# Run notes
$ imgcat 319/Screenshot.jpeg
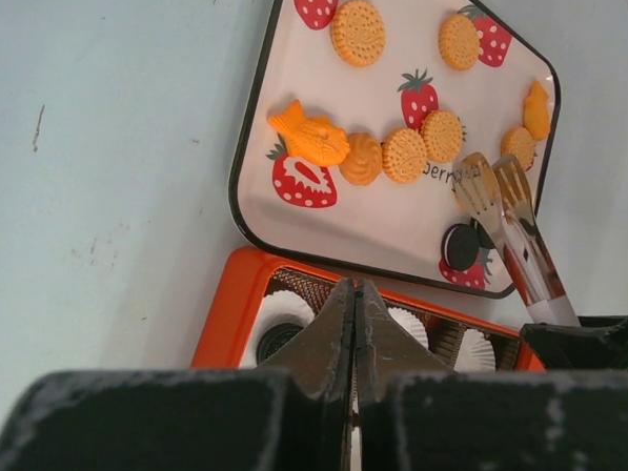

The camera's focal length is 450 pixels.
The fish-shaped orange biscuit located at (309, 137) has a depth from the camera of 32.2cm.
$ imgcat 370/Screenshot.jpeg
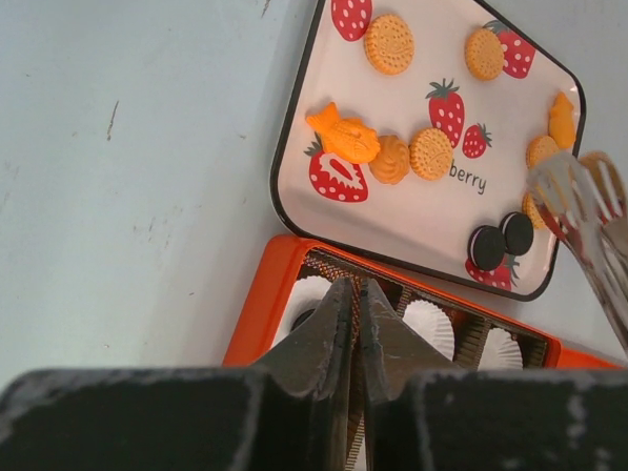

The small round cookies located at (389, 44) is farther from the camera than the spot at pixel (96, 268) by 7.3cm.
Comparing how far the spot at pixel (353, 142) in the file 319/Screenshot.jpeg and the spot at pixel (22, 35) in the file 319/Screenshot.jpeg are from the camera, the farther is the spot at pixel (353, 142) in the file 319/Screenshot.jpeg.
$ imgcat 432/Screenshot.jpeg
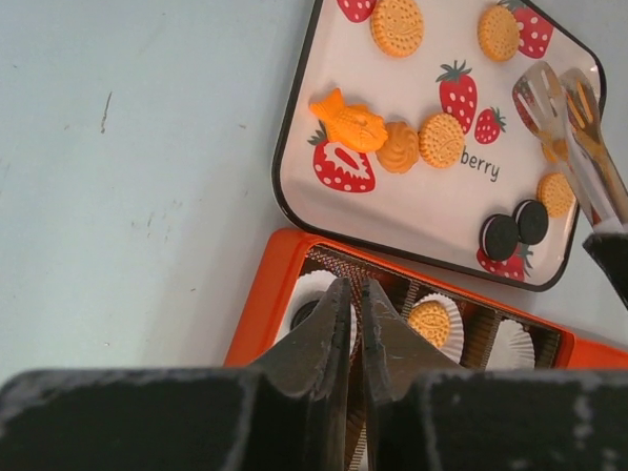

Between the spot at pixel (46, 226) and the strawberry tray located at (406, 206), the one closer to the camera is the spot at pixel (46, 226).
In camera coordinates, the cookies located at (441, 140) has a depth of 37.8cm.
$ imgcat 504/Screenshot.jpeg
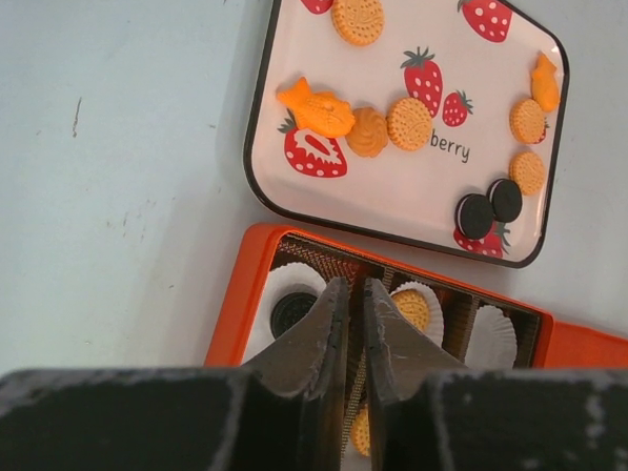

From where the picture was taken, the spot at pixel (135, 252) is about 31.6cm away.
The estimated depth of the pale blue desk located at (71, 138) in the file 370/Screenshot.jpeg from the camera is 28.7cm.
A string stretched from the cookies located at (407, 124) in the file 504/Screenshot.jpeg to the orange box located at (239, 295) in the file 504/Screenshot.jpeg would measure 20.8cm.
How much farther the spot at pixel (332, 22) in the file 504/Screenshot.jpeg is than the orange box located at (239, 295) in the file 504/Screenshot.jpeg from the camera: 4.8cm.
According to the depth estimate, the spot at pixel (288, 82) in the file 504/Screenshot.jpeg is 35.3cm from the camera.
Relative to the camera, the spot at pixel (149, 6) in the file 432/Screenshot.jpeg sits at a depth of 28.6cm.
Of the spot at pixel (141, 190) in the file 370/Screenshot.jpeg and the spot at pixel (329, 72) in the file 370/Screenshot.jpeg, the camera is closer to the spot at pixel (141, 190) in the file 370/Screenshot.jpeg.
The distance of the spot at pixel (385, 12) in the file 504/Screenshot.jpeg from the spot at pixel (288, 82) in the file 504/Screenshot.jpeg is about 11.9cm.
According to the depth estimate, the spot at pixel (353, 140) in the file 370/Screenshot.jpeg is 35.4cm from the camera.
